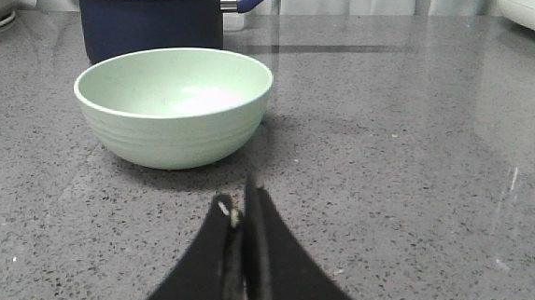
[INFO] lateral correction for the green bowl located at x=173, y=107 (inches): 2 to the left
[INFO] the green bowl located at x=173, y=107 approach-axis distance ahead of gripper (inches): 10
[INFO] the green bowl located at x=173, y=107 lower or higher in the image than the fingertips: higher
